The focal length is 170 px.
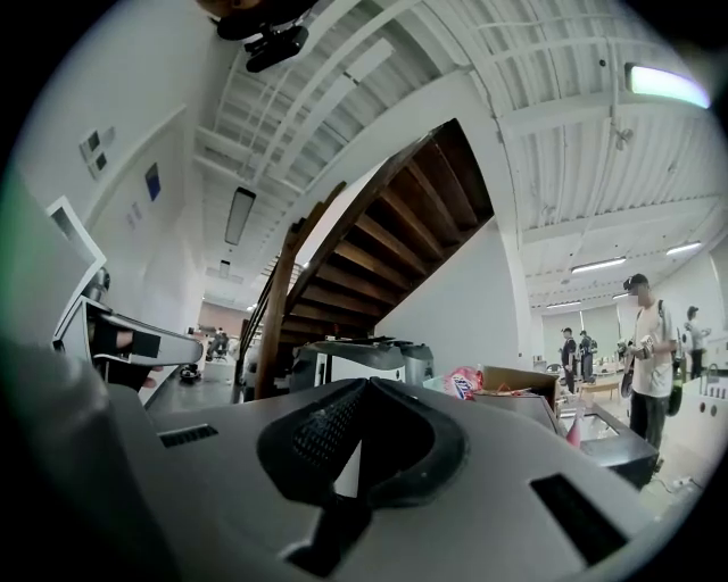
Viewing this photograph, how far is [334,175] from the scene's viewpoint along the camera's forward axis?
4.625 feet

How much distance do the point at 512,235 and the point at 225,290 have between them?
23.480ft

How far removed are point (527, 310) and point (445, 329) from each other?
1182 mm

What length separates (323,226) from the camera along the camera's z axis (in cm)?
172.2

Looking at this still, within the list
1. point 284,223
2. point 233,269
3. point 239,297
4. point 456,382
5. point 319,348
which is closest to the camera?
point 456,382

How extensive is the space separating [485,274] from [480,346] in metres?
0.803

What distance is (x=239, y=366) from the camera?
3112 millimetres

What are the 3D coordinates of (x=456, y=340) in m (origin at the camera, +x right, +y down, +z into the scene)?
(1.013, 0.592, 1.792)

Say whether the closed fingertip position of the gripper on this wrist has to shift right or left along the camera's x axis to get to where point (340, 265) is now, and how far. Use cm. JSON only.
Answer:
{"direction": "left", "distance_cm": 26.0}

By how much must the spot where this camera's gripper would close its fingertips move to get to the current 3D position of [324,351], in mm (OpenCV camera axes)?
(-249, 329, 883)

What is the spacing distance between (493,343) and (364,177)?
208.8 cm

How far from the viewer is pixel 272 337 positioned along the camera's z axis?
65.64 inches

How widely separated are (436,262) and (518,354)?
1427mm

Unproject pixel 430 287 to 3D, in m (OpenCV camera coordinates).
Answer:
(0.828, -0.018, 2.189)

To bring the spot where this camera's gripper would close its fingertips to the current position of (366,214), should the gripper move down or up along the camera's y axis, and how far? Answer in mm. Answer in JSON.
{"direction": "up", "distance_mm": 722}

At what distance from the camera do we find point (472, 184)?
1.469 metres

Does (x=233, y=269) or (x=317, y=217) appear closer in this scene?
(x=317, y=217)

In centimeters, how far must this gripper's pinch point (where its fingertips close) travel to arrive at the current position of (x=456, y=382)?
80.3

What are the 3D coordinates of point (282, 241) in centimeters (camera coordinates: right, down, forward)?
(-139.8, -77.5, 263.9)

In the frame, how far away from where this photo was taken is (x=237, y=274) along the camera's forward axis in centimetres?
447.0

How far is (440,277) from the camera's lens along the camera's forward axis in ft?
6.949

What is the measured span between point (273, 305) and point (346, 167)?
1.556 meters

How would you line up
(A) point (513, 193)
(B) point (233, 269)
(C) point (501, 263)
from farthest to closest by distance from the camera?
(B) point (233, 269) → (C) point (501, 263) → (A) point (513, 193)

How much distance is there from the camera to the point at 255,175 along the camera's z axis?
1.283 meters

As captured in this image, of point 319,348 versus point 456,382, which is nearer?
point 456,382

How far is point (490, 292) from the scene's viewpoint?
5.471 ft

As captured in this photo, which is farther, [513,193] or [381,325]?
[381,325]
